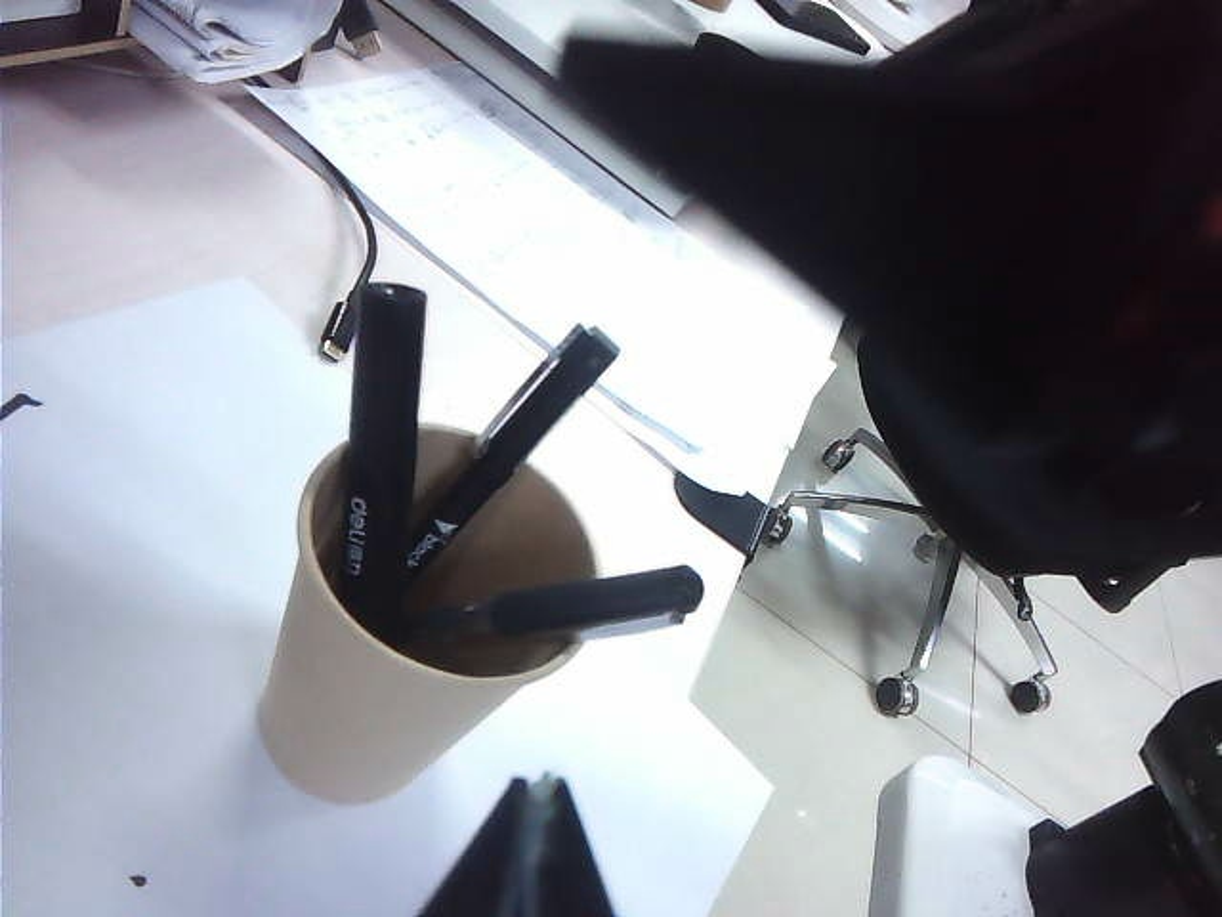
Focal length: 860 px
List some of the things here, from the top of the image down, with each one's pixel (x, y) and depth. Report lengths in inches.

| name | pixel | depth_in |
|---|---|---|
| office chair | [1016, 213] | 4.5 |
| black USB cable | [337, 337] | 14.1 |
| white paper sheet | [724, 356] | 20.2 |
| black marker pen | [575, 365] | 8.5 |
| black marker pen | [380, 457] | 7.8 |
| white paper sheet | [151, 493] | 11.0 |
| black marker pen | [608, 606] | 7.5 |
| beige cup | [344, 715] | 8.1 |

